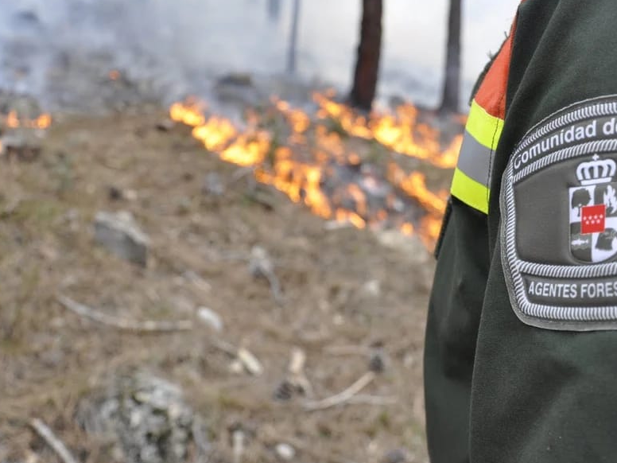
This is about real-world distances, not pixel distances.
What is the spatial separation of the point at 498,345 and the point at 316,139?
8.93 m

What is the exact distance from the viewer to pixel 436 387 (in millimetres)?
1251

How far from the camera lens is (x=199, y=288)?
5426 millimetres

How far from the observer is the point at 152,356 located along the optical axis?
4.16m

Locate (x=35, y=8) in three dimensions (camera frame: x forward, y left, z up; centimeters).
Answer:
(3029, 1213, 998)

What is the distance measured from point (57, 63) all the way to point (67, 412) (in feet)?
44.5

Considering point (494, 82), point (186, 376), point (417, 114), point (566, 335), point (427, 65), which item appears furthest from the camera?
point (427, 65)

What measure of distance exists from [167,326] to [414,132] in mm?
7638

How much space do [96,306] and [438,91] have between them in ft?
69.9

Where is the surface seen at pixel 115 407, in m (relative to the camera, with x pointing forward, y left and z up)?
(3.61, 1.01, -0.93)

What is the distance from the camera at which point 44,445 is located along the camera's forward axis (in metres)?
3.47

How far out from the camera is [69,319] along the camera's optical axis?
14.5ft

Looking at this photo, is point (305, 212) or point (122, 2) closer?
point (305, 212)

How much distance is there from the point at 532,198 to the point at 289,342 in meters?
4.32

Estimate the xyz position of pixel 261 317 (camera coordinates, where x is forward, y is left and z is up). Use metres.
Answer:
(5.25, 0.37, -0.68)

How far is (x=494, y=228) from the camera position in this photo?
0.94 meters

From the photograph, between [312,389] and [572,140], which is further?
[312,389]

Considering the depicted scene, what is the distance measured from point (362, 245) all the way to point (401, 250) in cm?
45

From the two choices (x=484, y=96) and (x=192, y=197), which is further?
(x=192, y=197)

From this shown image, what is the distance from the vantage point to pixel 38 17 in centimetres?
2660

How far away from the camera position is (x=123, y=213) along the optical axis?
6.33 m

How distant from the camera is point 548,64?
805 millimetres

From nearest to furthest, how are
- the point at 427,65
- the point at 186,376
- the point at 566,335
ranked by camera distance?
the point at 566,335
the point at 186,376
the point at 427,65
